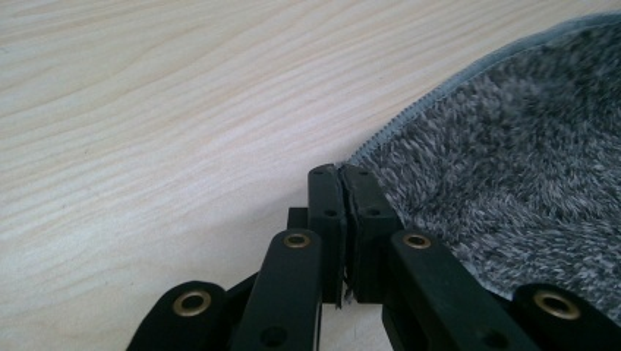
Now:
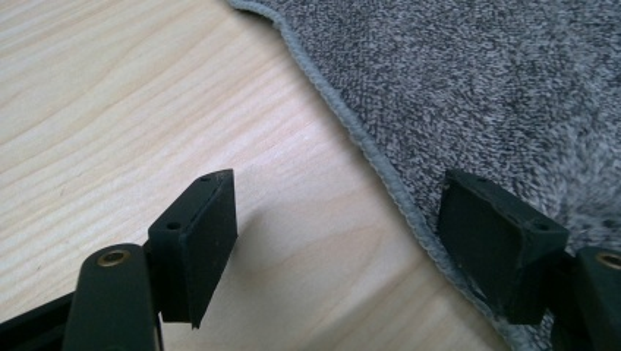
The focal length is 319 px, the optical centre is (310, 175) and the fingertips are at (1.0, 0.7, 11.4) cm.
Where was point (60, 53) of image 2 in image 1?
[89, 42]
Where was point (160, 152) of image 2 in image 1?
[171, 131]
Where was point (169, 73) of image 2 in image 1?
[182, 72]
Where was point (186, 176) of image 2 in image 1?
[191, 151]
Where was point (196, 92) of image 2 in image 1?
[203, 91]
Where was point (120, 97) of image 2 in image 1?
[140, 84]
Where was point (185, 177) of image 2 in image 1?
[190, 152]
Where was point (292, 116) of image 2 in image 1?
[276, 118]
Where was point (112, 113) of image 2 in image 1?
[132, 96]
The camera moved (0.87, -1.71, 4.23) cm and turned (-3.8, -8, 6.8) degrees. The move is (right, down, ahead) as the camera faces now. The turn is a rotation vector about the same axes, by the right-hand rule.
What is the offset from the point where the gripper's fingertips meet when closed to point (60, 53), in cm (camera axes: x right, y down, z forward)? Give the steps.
In image 1: (89, 42)
Lens distortion: small
With the camera's turn undone = (89, 42) rotated by (3.8, 8, -6.8) degrees = (131, 52)
Disparity in x = 131 - 60 = 71 px
Pixels from centre = 131 - 310 = -179 px
Depth = (focal length * move right - pixels from centre * move ahead) / disparity = (319 * 0.87 - (-179) * 4.23) / 71 = (277.53 - (-757.17)) / 71 = 1034.7 / 71 = 14.6 cm
Right of the camera: about -11.6 cm
Down from the camera: about -5.7 cm
From the fingertips = (right, down, depth) - fingertips = (-11.6, -5.7, 14.6) - (1.0, 0.7, 11.4) = (-12.6, -6.4, 3.2) cm
Is that point where the fingertips would close? no
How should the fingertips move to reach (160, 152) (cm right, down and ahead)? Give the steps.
In image 1: (171, 131)
Lens distortion: small
With the camera's turn undone = (171, 131) rotated by (3.8, 8, -6.8) degrees = (215, 126)
Disparity in x = 215 - 160 = 55 px
Pixels from centre = 215 - 310 = -95 px
Depth = (focal length * move right - pixels from centre * move ahead) / disparity = (319 * 0.87 - (-95) * 4.23) / 55 = (277.53 - (-401.85)) / 55 = 679.38 / 55 = 12.4 cm
Right of the camera = (x - centre x) * depth / focal length = (160 - 310) * 12.4 / 319 = -5.8 cm
Down from the camera = (y - centre y) * depth / focal length = (152 - 175) * 12.4 / 319 = -0.9 cm
From the fingertips = (right, down, depth) - fingertips = (-5.8, -0.9, 12.4) - (1.0, 0.7, 11.4) = (-6.8, -1.6, 1.0) cm
Is that point where the fingertips would close? no
